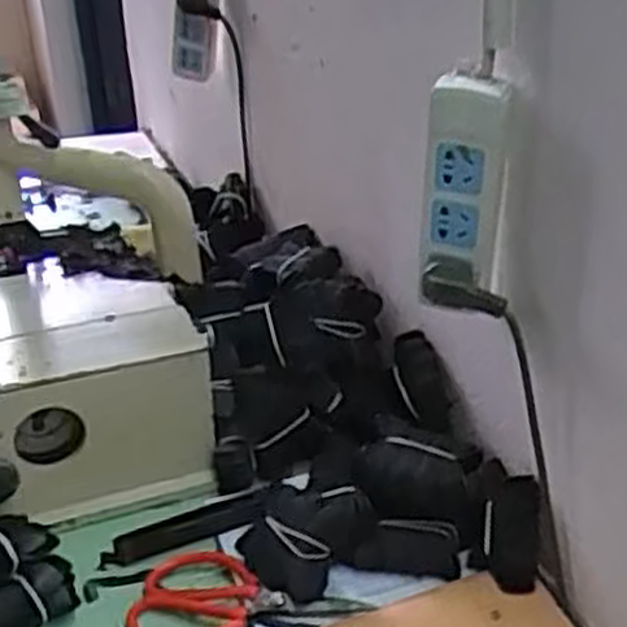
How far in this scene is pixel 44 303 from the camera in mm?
948

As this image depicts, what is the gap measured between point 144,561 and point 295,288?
27.4 cm

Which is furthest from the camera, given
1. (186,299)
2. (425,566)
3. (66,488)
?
(186,299)

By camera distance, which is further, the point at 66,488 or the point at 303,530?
the point at 66,488

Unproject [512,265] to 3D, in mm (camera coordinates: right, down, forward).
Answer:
(140, -34, 680)

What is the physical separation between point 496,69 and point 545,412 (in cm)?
24.0

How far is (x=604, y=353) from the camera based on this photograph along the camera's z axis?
62.3 cm

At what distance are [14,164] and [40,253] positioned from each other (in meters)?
0.096

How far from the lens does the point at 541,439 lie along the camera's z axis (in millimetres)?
697

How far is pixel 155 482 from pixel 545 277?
409 mm

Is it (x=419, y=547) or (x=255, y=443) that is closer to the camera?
(x=419, y=547)

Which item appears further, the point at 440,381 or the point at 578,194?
the point at 440,381

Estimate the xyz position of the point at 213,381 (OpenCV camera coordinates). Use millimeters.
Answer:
(-91, 62, 888)

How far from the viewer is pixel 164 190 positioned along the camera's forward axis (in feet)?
3.154

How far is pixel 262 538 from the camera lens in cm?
79.3

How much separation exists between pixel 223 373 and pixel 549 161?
39.0 cm

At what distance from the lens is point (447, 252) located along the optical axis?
27.20 inches

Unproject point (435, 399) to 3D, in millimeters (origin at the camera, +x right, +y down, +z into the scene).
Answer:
(104, 73, 821)

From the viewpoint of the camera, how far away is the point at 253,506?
0.832 metres

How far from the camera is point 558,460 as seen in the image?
0.691m

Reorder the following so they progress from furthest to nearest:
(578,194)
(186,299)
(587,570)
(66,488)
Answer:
(186,299) > (66,488) > (587,570) > (578,194)

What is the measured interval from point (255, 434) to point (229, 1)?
0.595 m

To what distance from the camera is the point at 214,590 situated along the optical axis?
2.494 feet
